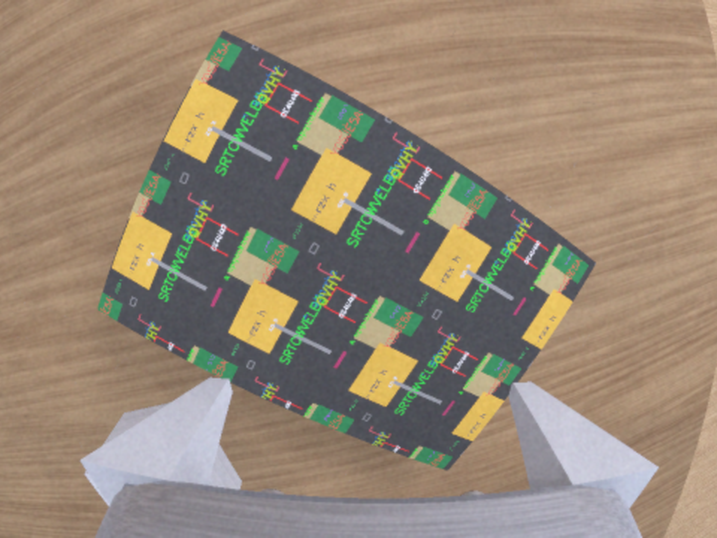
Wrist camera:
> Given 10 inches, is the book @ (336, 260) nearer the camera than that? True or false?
True
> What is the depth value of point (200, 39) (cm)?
16.7 centimeters
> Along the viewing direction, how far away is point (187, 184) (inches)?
6.2 inches
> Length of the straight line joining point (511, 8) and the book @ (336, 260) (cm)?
15.5 centimeters
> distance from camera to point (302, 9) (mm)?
167 millimeters
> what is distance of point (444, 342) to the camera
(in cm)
18.5 centimeters
